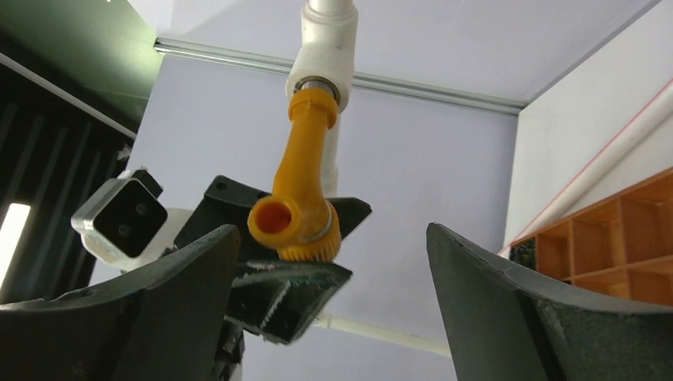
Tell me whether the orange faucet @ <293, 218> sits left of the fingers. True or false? true
